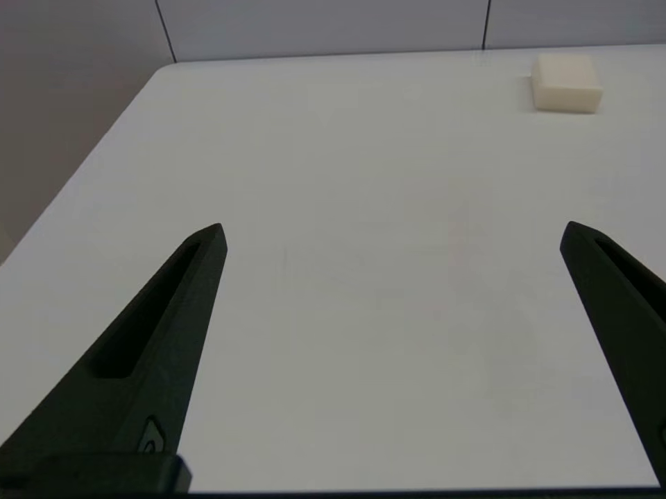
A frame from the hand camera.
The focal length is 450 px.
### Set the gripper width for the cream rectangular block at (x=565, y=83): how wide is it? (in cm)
6.4 centimetres.

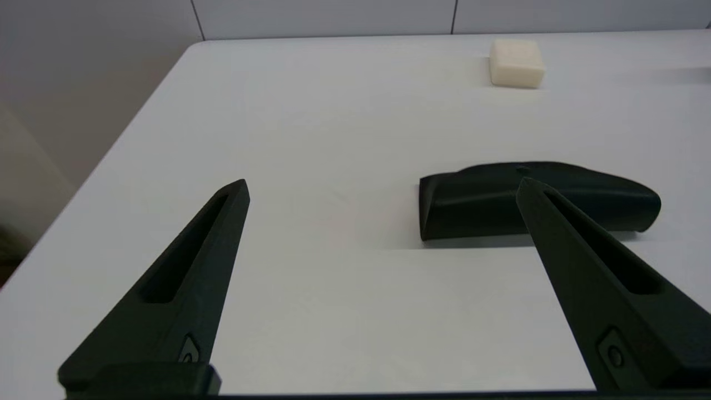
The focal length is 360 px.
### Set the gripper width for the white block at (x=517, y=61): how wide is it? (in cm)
6.5 centimetres.

